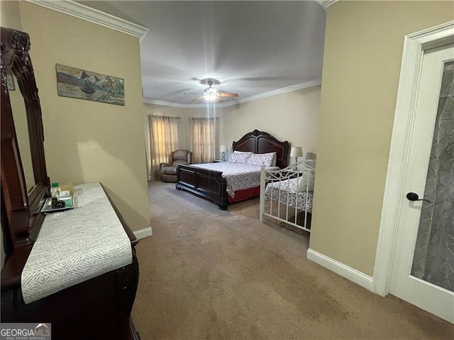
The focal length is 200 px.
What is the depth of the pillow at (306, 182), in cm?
273.0
